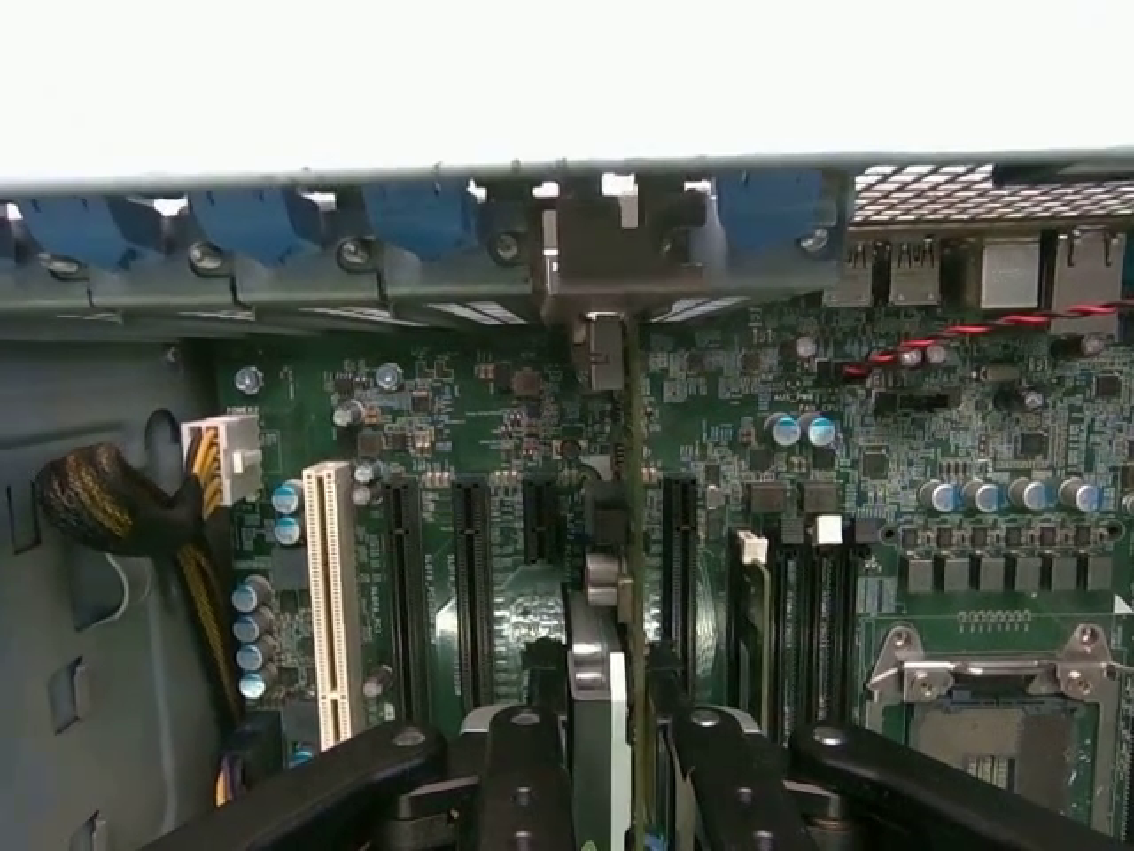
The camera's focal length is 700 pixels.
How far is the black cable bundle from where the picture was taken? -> 14.0cm.
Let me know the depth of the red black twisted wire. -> 15.3cm.
